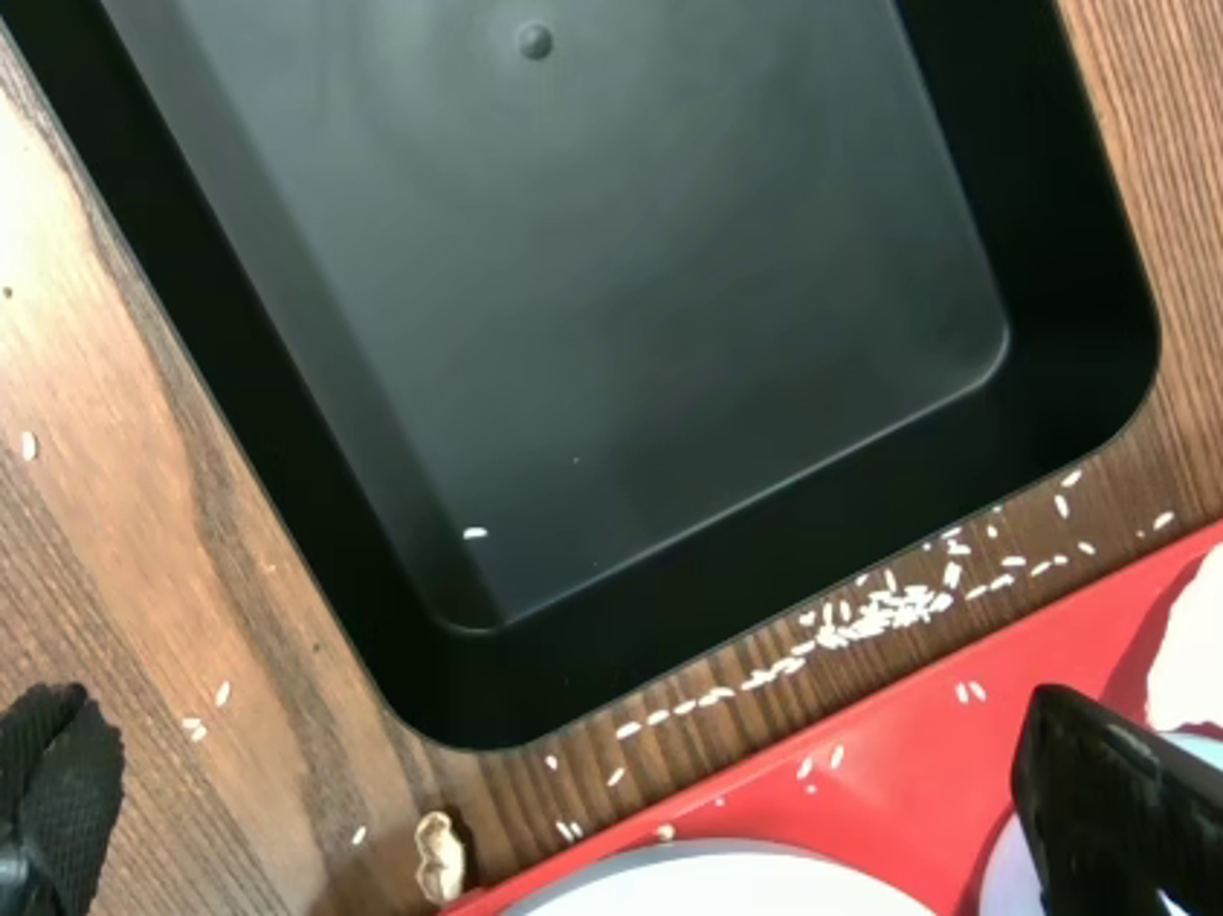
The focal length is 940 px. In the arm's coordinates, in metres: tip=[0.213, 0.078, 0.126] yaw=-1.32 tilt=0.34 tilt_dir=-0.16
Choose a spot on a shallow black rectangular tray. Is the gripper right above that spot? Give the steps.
Shallow black rectangular tray: pixel (505, 256)
Where the gripper would land: (483, 461)
Offset right in the image: about 0.005 m
Offset up in the image: about 0.049 m
Image right, in the arm's axes = (cos(yaw), sin(yaw)) = (cos(-1.32), sin(-1.32)) = (0.248, -0.969)
Image up, in the arm's axes = (-sin(yaw), cos(yaw)) = (0.969, 0.248)
Move = offset right * image right + offset up * image up = 0.005 * (0.248, -0.969) + 0.049 * (0.969, 0.248) = (0.049, 0.007) m
Target = tip + move = (0.213, 0.078) + (0.049, 0.007) = (0.262, 0.085) m
Length of the move = sqrt(0.049^2 + 0.007^2) = 0.049 m
Lined up (within 0.02 m)? 0.049 >= 0.02, so no
